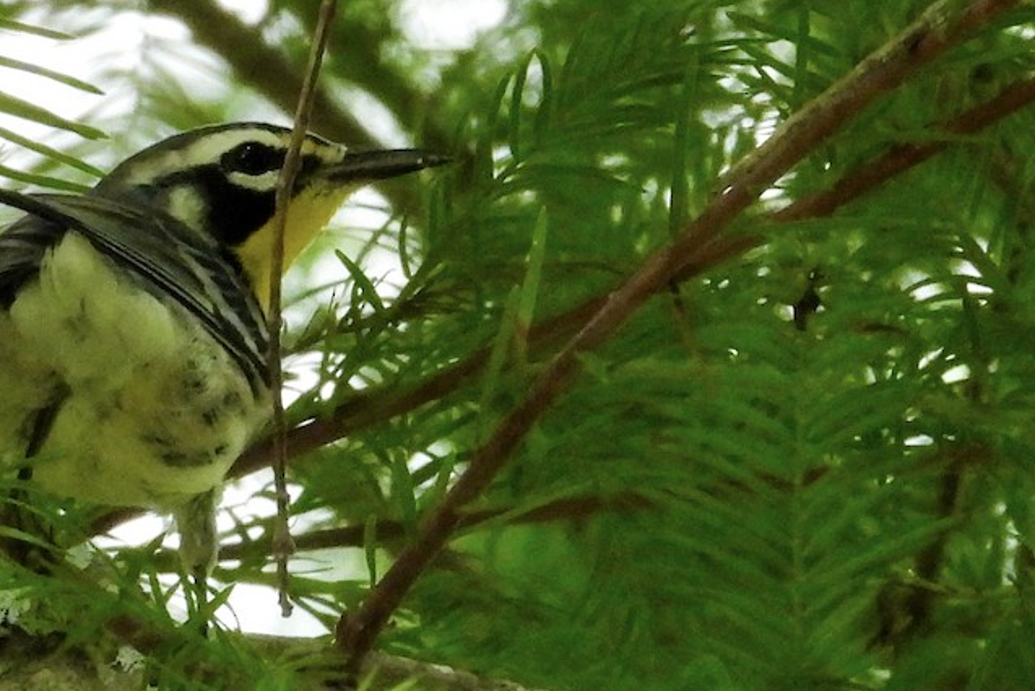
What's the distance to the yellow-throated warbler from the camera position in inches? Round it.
I'd estimate 14 inches.
